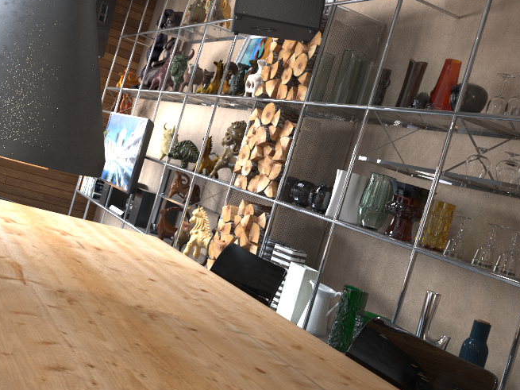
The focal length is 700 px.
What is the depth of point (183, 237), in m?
5.064
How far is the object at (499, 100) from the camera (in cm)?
278.9
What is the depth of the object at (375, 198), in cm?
332.0
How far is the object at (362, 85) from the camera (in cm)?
365.0
